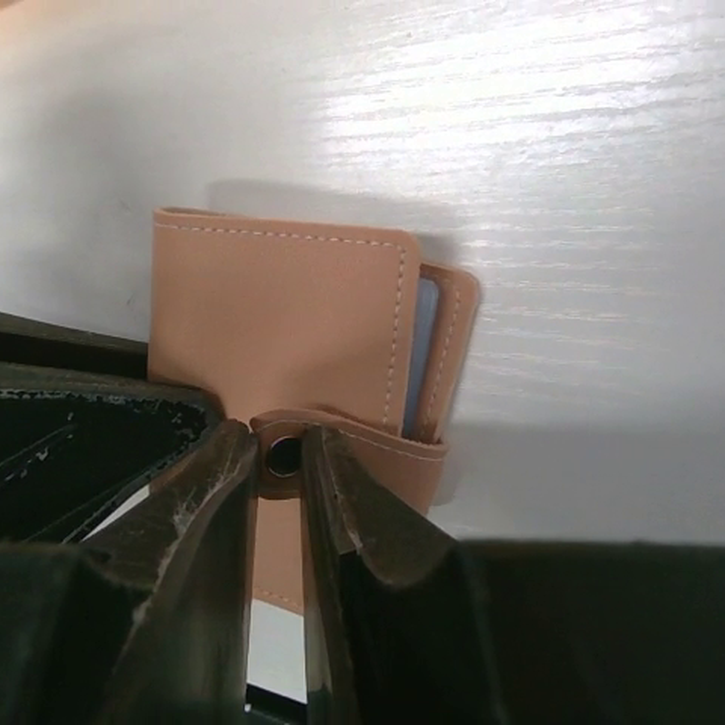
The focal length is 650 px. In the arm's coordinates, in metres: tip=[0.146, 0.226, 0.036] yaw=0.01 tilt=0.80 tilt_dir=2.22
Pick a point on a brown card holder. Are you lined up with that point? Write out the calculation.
Brown card holder: pixel (284, 295)
Where the gripper would land if lowered vertically: (283, 437)
Offset right in the picture ~ -0.009 m
Offset up in the picture ~ 0.031 m
Picture right, in the arm's axes = (cos(yaw), sin(yaw)) = (cos(0.01), sin(0.01)) = (1.000, 0.010)
Picture up, in the arm's axes = (-sin(yaw), cos(yaw)) = (-0.010, 1.000)
Move = offset right * picture right + offset up * picture up = -0.009 * (1.000, 0.010) + 0.031 * (-0.010, 1.000) = (-0.009, 0.031) m
New position = tip + move = (0.146, 0.226) + (-0.009, 0.031) = (0.137, 0.257) m
Length of the move = sqrt((-0.009)**2 + 0.031**2) = 0.032 m
Lined up (within 0.02 m)? 0.032 >= 0.02, so no
